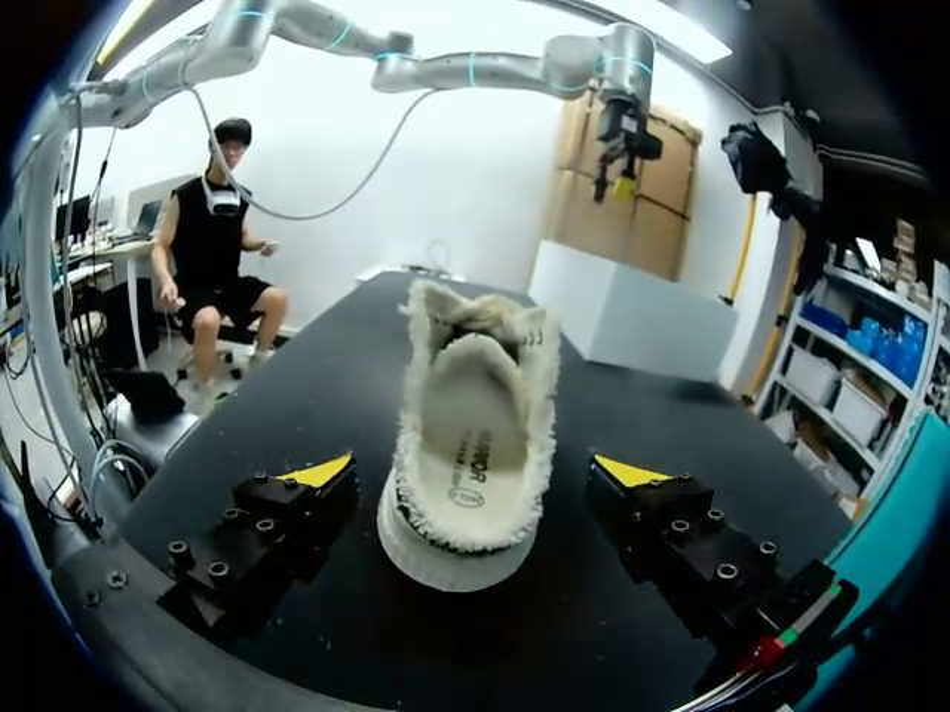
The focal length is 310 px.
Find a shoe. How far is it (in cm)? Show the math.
Position in the image: (460, 505)
Opposite edges: (400, 431), (553, 451)
Apparent span = sqrt((553 - 400)**2 + (451 - 431)**2) = 154 px
True span ~ 7.0 cm
Depth = focal length * true span / apparent span = 310 * 7.0 / 154 = 14.1 cm
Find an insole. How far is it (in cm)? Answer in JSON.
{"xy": [472, 436], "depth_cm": 18.5}
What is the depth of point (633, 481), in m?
0.076
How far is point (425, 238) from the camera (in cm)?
151.0
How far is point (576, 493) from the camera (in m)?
0.184
